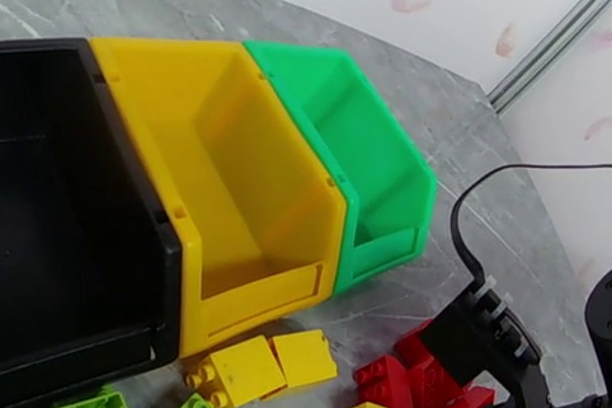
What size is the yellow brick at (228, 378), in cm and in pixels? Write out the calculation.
True span: about 4.7 cm
Opposite edges: (197, 391), (275, 359)
Span in pixels = sqrt((275 - 197)^2 + (391 - 359)^2) = 84 px
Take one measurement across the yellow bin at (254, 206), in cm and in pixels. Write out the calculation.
True span: about 18.3 cm
Opposite edges: (194, 40), (274, 316)
Span in pixels = sqrt((274 - 194)^2 + (316 - 40)^2) = 287 px
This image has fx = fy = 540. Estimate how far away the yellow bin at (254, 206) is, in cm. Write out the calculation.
Depth = focal length * true span / span in pixels = 540 * 18.3 / 287 = 34.4 cm
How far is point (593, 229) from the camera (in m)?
0.676
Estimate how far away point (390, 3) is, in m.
0.656
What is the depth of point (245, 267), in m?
0.356
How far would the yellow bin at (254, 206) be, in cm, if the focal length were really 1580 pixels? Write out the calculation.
Depth = focal length * true span / span in pixels = 1580 * 18.3 / 287 = 100.7 cm
